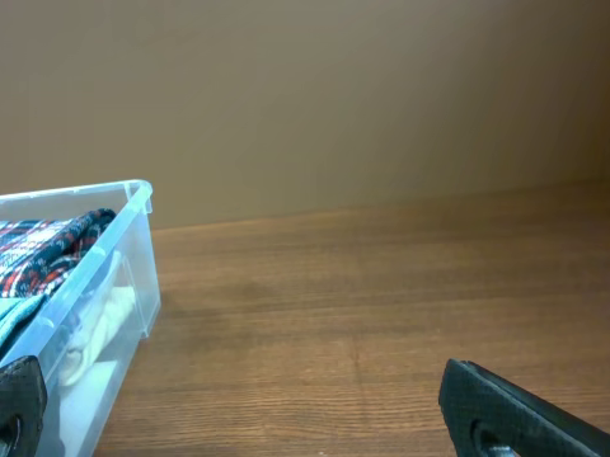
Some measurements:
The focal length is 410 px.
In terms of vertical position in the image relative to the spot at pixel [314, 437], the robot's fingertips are further up.
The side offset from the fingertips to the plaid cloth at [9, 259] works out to 19.1 centimeters to the left.
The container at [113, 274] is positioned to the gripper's left.
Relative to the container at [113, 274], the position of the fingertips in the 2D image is lower.
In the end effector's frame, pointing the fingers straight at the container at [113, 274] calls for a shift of 11.1 centimeters to the left and 9.8 centimeters down.
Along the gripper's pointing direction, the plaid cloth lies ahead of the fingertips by 20.6 centimeters.
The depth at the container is 32.4 centimeters.
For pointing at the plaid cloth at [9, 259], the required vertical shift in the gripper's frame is down.
